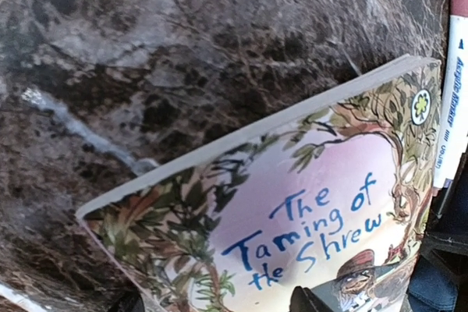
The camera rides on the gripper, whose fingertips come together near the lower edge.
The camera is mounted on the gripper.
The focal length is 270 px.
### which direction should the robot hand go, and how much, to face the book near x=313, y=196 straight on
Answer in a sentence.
The alignment correction needed for the book near x=313, y=196 in the tool frame is 3.0 centimetres right and 4.5 centimetres up.

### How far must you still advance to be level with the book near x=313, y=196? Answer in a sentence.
Looking down the gripper's axis, the fingertips are behind the book near x=313, y=196 by 0.6 centimetres.

